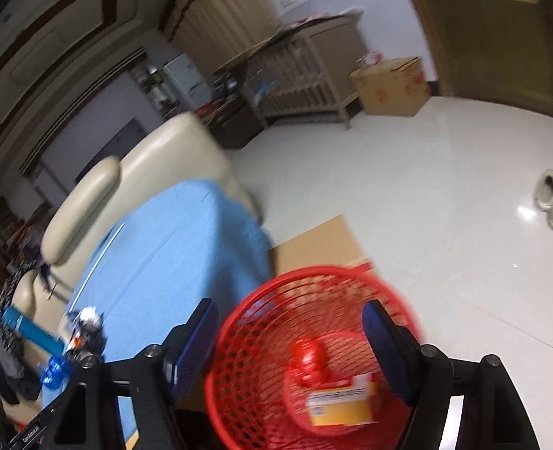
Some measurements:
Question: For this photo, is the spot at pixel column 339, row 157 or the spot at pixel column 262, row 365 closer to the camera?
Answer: the spot at pixel column 262, row 365

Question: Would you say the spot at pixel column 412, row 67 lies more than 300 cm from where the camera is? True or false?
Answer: false

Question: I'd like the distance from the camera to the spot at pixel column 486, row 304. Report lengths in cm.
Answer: 52.8 cm

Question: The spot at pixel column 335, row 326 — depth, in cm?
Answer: 32.9 cm

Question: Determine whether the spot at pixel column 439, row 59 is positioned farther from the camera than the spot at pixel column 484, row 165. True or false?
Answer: true

